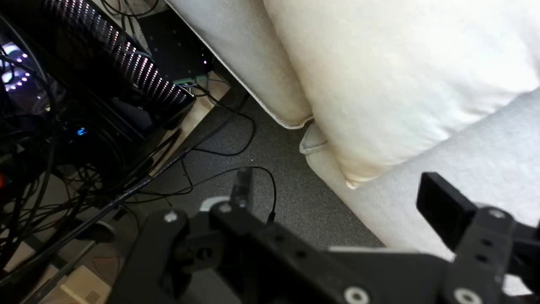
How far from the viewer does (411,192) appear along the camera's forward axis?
29.6 centimetres

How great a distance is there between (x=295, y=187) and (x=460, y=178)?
85.3cm

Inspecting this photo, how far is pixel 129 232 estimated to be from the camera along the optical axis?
1.48 metres

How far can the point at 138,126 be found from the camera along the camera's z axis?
782mm

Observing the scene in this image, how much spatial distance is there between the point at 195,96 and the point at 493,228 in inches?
29.92

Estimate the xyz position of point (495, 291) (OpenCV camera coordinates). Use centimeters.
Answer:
(5.1, 3.2, 7.0)

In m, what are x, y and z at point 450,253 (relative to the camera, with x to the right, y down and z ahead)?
(0.188, 0.108, 0.328)

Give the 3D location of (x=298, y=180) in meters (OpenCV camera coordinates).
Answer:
(0.093, 0.097, 1.080)

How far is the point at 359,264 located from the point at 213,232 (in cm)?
5.1

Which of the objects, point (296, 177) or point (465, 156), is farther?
point (296, 177)

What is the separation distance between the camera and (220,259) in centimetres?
11.7

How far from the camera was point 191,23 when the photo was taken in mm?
378

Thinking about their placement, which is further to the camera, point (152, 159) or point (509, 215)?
point (152, 159)

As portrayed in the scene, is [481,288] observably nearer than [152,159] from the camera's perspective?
Yes

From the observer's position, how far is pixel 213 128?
3.366 feet

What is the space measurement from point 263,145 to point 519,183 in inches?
32.61

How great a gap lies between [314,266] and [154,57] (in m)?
0.71

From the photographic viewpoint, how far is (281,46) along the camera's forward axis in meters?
0.35

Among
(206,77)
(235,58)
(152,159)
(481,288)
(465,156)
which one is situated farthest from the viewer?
(152,159)

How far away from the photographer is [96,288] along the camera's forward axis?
1.63 m

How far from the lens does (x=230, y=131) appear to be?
105.9 cm

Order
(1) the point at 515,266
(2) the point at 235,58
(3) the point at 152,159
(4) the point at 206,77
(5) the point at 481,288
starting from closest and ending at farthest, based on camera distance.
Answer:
(5) the point at 481,288 → (1) the point at 515,266 → (2) the point at 235,58 → (4) the point at 206,77 → (3) the point at 152,159

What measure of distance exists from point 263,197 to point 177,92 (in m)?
0.55
